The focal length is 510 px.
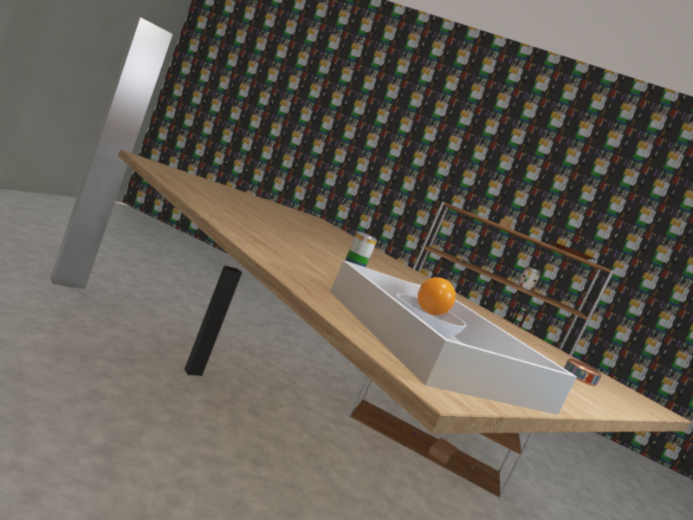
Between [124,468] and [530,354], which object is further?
[124,468]

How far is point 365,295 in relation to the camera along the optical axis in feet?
3.189

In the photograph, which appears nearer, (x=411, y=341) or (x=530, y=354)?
(x=411, y=341)

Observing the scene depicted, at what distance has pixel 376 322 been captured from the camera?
91.4cm

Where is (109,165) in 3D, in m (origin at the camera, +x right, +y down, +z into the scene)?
(-1.145, -0.458, 2.469)

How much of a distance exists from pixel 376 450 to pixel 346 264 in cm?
139.7

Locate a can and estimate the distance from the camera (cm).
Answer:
(583, 372), 126.5 cm

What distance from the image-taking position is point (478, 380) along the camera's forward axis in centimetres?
79.3

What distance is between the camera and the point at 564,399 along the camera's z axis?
88.5cm

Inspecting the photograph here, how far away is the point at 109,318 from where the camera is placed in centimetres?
239.7

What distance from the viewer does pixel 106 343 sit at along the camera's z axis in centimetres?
215.4

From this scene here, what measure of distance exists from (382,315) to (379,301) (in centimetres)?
3.2

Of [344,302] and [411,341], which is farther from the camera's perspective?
[344,302]

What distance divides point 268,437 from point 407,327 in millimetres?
1325

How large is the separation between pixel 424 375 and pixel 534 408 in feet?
0.779

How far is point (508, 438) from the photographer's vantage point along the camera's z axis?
232.1 cm

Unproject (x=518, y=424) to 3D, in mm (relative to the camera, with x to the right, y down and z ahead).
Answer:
(269, 257, 800)

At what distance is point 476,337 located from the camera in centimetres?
110.3
